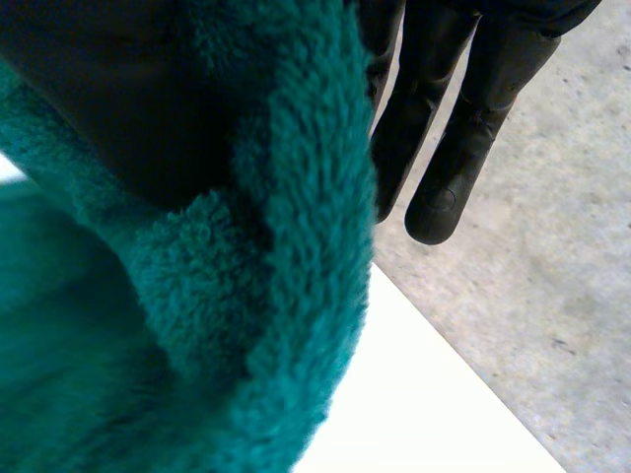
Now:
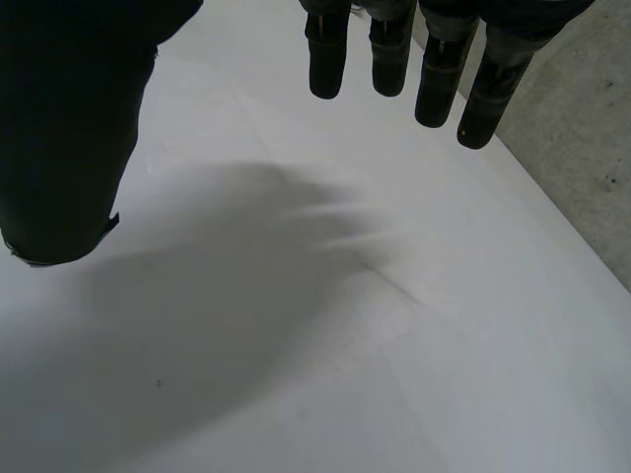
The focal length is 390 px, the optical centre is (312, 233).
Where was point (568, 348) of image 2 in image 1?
out of view
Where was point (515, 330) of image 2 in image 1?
out of view
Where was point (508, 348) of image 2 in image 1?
out of view
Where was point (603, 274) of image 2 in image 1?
[434, 342]
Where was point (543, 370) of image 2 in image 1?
out of view
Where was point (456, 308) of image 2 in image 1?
out of view
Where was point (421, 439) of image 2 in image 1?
out of view
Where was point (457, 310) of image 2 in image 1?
out of view
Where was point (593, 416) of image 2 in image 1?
out of view
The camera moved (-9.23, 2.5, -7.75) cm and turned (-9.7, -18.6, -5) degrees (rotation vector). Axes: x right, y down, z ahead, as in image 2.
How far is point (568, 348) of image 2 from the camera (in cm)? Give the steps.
In image 1: out of view, so can't triangulate
Estimated depth ≈ 30.7 cm
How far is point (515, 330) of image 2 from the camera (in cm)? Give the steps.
In image 1: out of view, so can't triangulate
Estimated depth ≈ 27.3 cm
